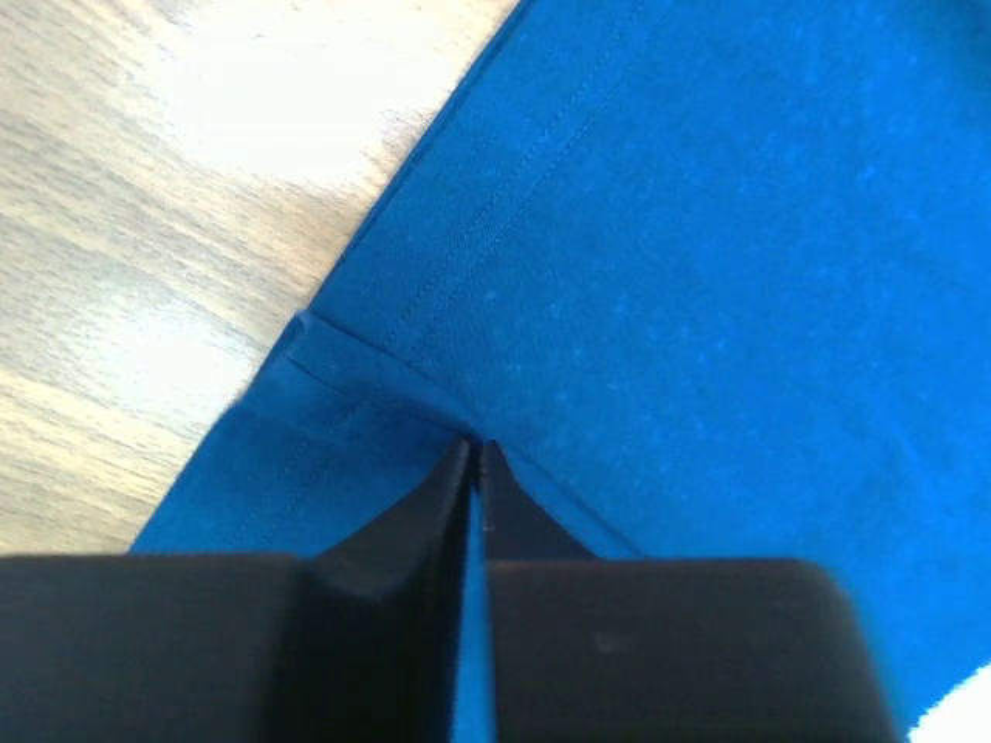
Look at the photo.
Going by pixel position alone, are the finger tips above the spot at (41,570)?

yes

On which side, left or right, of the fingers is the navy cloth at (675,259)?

right

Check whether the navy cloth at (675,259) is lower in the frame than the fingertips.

no

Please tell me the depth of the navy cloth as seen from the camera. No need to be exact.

158 millimetres

